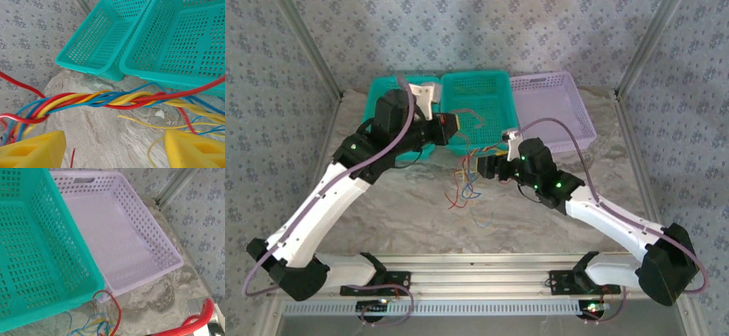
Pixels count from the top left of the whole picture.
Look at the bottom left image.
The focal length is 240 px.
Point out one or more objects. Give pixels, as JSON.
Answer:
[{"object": "red cable", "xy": [172, 334]}]

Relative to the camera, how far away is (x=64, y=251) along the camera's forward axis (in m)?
0.508

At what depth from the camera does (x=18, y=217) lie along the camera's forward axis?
0.569 m

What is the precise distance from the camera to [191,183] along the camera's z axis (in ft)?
2.723

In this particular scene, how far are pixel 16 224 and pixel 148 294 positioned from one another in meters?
0.362

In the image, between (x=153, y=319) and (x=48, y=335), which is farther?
(x=153, y=319)

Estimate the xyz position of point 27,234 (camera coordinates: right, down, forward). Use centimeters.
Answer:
(-19.1, -3.9, 55.5)

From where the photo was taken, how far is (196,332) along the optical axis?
18.9cm

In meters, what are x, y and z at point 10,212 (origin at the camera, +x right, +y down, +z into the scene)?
(-0.233, -0.090, 0.568)

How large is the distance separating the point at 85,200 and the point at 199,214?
394 mm

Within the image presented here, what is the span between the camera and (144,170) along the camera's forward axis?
76.7cm

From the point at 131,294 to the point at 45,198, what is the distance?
0.990 ft

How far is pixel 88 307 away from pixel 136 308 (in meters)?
0.123

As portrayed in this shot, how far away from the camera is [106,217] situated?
0.707 meters

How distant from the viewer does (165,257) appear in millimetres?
660

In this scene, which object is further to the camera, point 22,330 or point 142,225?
point 142,225

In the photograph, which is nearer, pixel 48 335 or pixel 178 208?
pixel 48 335

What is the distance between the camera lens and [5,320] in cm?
33.1
